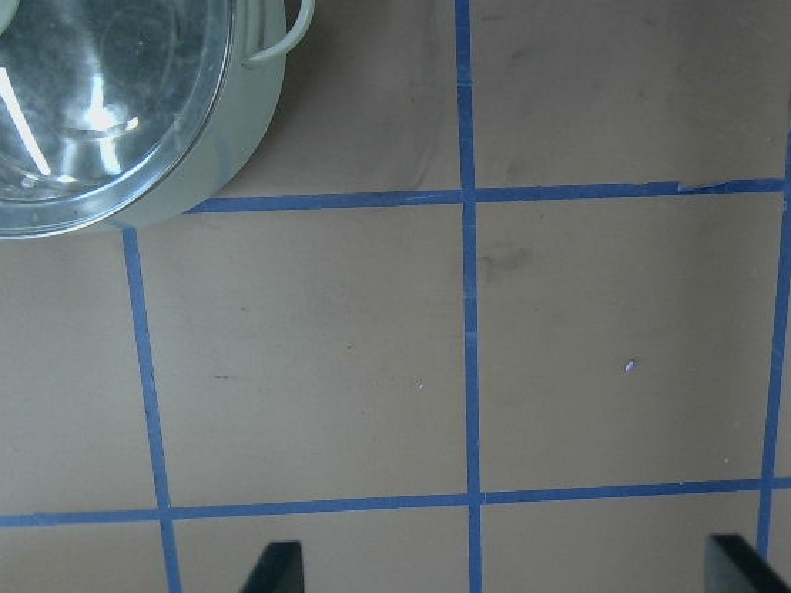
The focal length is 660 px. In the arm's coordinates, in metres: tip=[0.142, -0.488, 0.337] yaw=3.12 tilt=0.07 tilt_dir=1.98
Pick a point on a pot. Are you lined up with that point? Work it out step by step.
Pot: pixel (137, 79)
Spot straight below the gripper: (454, 316)
Error right in the image ≈ -0.175 m
Error up in the image ≈ 0.153 m
Image right, in the arm's axes = (cos(yaw), sin(yaw)) = (cos(3.12), sin(3.12)) = (-1.000, 0.022)
Image up, in the arm's axes = (-sin(yaw), cos(yaw)) = (-0.022, -1.000)
Move = error right × image right + error up × image up = -0.175 × (-1.000, 0.022) + 0.153 × (-0.022, -1.000) = (0.172, -0.157) m
Goal = tip + move = (0.142, -0.488) + (0.172, -0.157) = (0.314, -0.645) m
Length of the move = √(0.172² + (-0.157)²) = 0.233 m
Lined up (within 0.02 m)? 0.233 ≥ 0.02, so no
